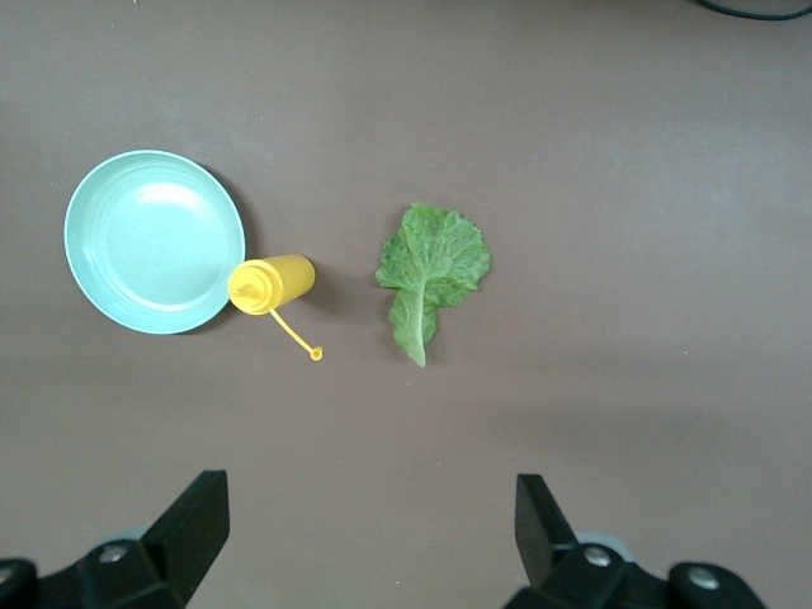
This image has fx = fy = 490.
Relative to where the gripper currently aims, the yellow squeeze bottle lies 107 mm to the left and 49 mm up.
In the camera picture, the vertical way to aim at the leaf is up.
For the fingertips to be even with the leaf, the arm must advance 375 mm.
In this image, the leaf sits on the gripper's right.
